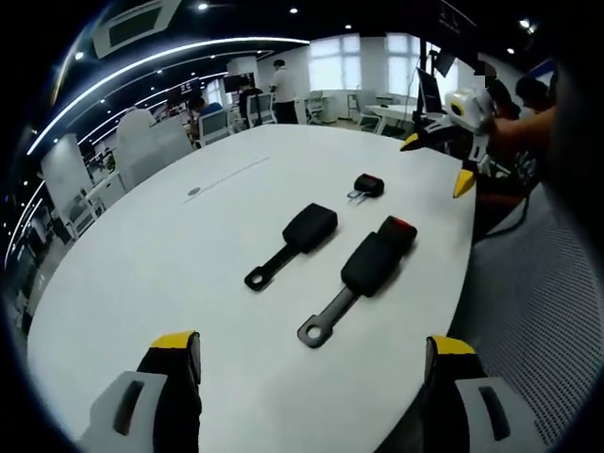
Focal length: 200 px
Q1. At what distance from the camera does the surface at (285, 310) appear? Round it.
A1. 0.21 m

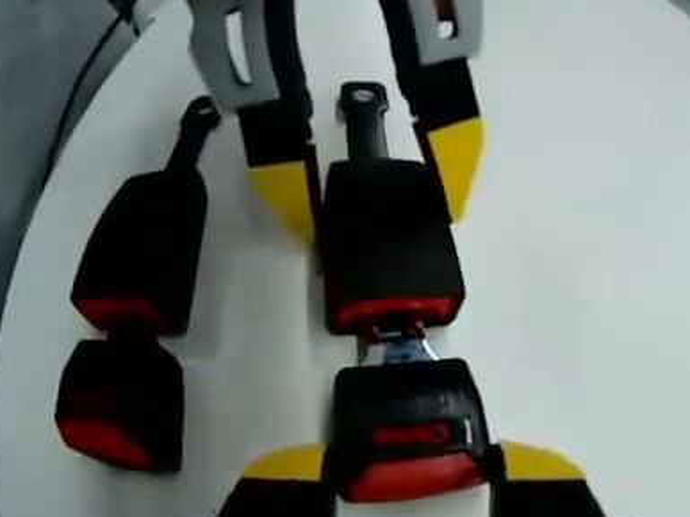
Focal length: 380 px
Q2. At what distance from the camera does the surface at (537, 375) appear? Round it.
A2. 0.14 m

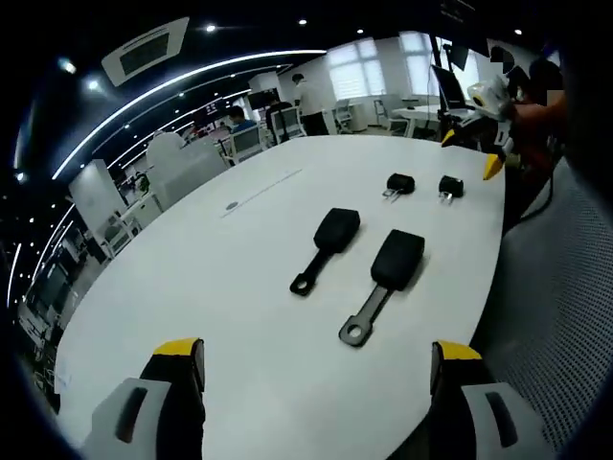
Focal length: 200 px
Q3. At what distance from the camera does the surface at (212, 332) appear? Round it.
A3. 0.23 m

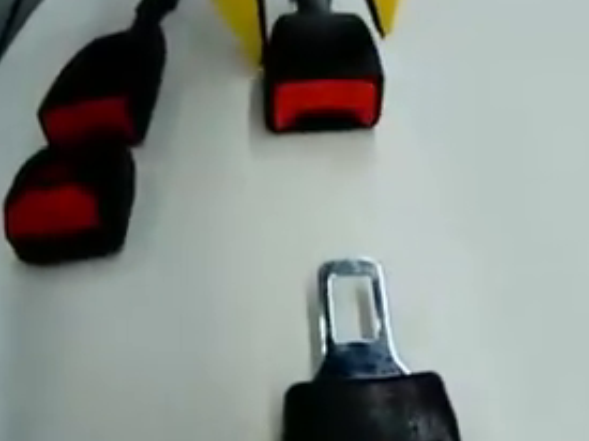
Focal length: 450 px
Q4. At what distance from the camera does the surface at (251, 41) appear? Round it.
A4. 0.20 m

